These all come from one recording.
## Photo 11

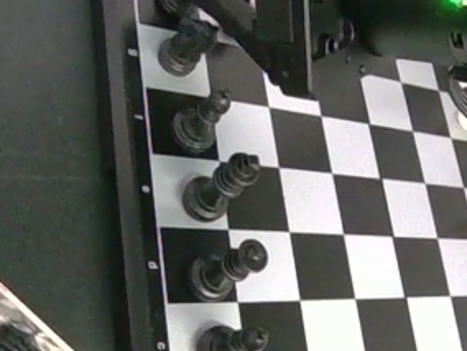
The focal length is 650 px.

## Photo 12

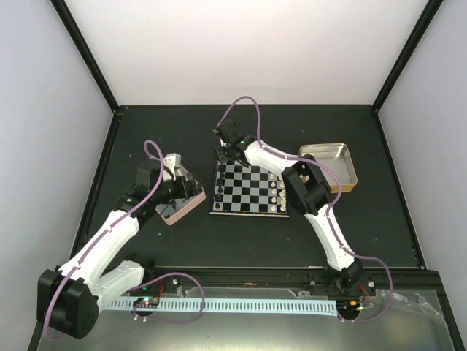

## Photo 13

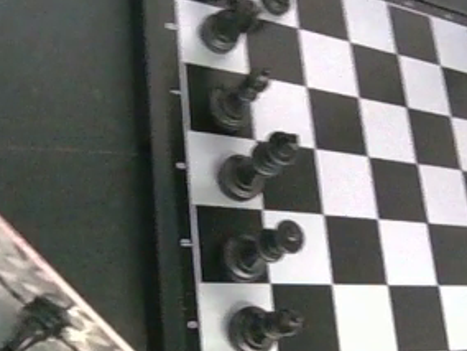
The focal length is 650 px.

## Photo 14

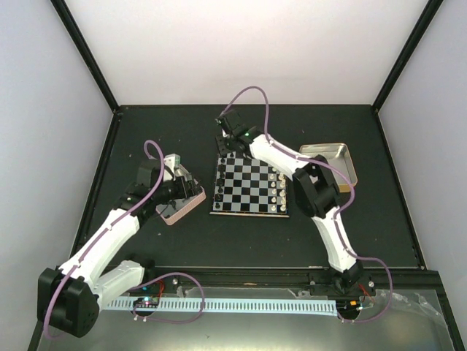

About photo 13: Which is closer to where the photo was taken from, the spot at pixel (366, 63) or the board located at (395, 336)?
the board located at (395, 336)
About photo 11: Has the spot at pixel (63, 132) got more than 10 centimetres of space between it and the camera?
yes
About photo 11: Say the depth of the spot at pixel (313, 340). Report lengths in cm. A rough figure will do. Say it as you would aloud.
twenty-seven centimetres
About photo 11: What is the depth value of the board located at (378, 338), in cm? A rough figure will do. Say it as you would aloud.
twenty-nine centimetres
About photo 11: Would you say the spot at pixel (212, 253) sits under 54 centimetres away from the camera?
yes
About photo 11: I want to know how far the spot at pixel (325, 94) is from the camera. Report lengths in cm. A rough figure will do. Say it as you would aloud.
twenty-two centimetres
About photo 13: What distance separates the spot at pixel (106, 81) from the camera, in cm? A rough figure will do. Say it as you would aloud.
twenty-eight centimetres
